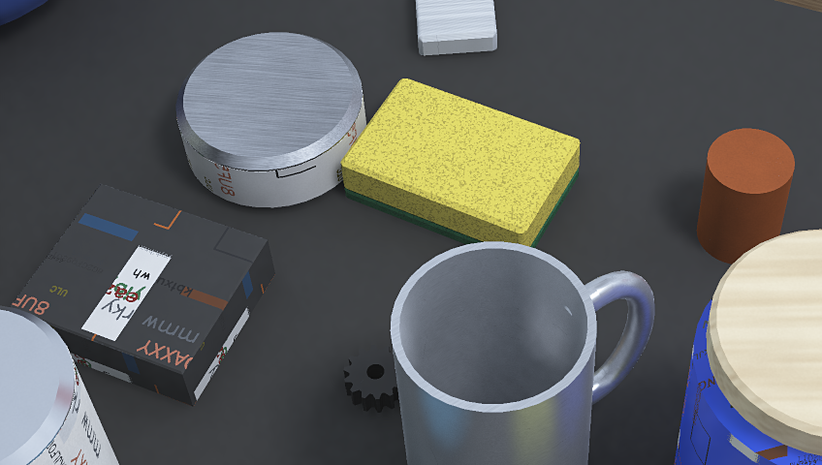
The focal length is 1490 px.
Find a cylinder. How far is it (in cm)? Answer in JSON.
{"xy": [743, 192], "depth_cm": 60.3}
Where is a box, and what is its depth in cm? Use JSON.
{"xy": [148, 292], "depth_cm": 61.8}
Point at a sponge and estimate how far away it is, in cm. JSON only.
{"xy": [460, 168], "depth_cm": 65.0}
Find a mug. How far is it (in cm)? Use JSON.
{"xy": [507, 354], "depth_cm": 56.9}
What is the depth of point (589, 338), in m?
0.49
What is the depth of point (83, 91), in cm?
72.8
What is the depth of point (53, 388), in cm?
49.2
